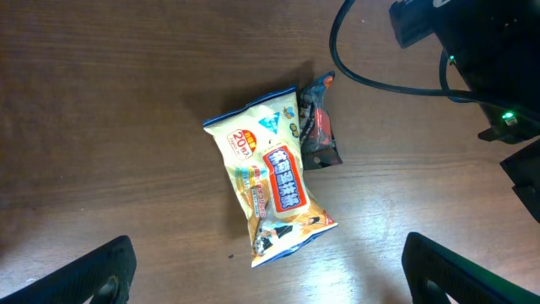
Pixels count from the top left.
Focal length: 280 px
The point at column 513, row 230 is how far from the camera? 55.0 centimeters
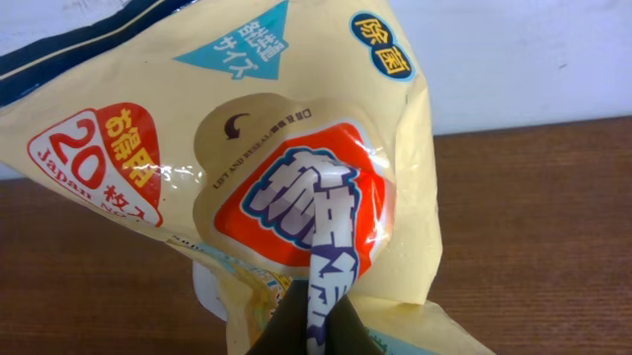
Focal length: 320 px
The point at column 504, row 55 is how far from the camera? 19.3 centimeters
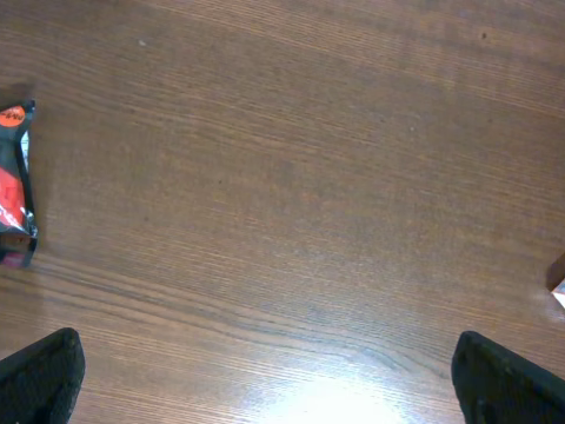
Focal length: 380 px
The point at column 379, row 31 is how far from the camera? 36.8 centimeters
